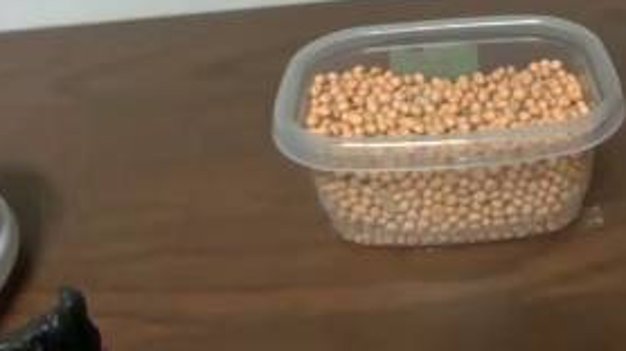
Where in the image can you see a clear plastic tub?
(311, 88)

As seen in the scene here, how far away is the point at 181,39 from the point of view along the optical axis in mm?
595

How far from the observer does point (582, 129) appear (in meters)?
0.289

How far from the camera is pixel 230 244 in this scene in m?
0.384

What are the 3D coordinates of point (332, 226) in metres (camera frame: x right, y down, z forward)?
(0.011, 0.025, 0.374)

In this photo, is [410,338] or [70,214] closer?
[410,338]

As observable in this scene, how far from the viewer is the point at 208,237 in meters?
0.393

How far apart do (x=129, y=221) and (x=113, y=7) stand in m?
0.281

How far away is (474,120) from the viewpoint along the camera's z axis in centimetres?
34.7

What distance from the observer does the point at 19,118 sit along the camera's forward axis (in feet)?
1.752

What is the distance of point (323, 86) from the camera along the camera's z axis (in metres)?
0.374

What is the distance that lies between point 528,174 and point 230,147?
0.206 m

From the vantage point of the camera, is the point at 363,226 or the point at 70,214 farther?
the point at 70,214

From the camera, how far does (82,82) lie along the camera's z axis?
0.564 m

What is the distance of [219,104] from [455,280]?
0.753 ft

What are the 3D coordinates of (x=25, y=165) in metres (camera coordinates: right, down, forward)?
(-0.170, -0.008, 0.482)

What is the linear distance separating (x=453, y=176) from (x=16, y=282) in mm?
223

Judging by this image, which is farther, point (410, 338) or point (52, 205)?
point (52, 205)
